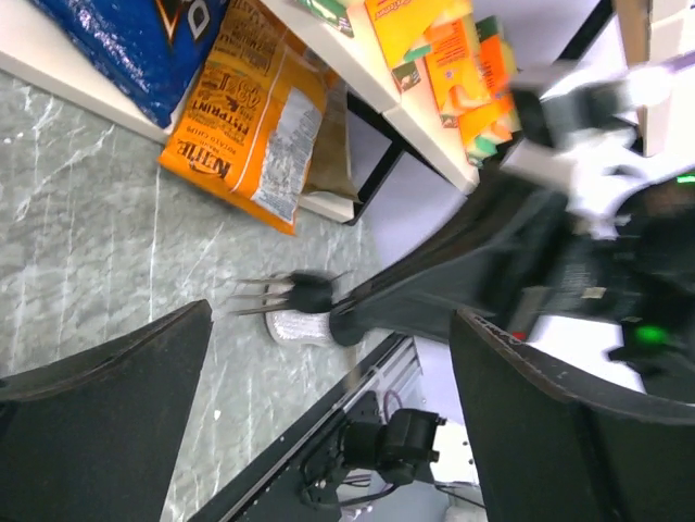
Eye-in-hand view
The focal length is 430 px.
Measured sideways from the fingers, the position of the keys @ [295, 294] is 2 cm left.
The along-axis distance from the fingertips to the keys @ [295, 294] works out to 5 cm.
